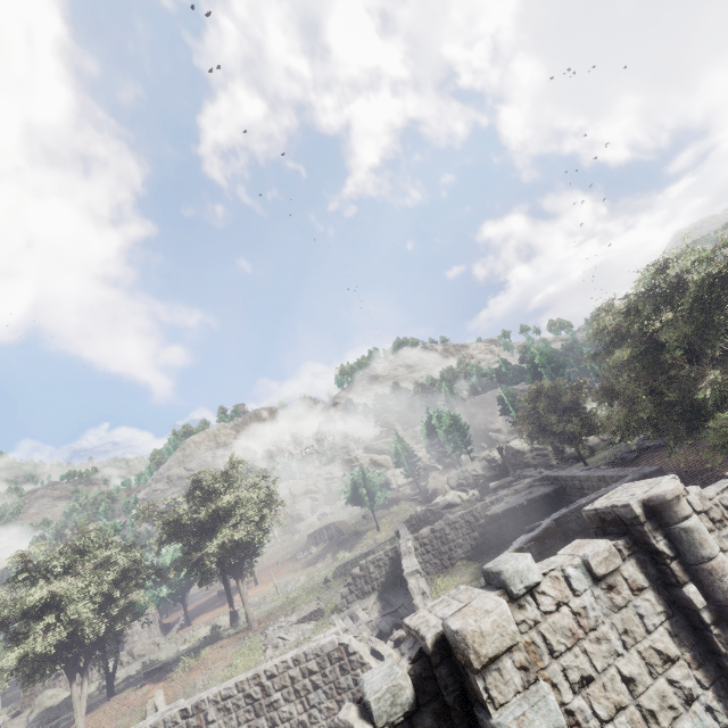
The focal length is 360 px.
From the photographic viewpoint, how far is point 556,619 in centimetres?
571

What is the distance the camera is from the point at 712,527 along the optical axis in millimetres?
6418

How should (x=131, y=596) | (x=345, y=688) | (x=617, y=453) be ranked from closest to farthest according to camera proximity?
(x=345, y=688) < (x=131, y=596) < (x=617, y=453)

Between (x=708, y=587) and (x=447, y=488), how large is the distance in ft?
158

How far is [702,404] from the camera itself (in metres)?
9.74

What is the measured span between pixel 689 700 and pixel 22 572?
2862cm

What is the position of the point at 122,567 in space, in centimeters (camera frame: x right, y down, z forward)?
(-1392, 1170, 2097)

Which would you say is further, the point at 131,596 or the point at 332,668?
the point at 131,596

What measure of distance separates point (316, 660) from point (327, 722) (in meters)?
1.69

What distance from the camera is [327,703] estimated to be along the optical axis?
1167 centimetres

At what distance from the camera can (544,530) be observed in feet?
40.4

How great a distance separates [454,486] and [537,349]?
25174 millimetres

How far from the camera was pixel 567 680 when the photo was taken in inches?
212

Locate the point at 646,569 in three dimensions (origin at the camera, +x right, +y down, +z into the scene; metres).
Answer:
(4.84, 3.52, 6.23)

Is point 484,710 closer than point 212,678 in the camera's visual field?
Yes

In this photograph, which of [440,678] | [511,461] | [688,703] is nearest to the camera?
[440,678]

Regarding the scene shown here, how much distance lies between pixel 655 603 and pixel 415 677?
4209mm

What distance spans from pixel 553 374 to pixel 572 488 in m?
41.2

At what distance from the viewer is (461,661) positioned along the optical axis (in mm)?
4652

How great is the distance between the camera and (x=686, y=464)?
21.3 metres

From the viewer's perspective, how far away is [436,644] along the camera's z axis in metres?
5.11

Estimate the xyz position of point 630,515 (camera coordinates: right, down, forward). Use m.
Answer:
(4.72, 2.69, 6.44)

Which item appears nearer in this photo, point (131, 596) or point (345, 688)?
point (345, 688)
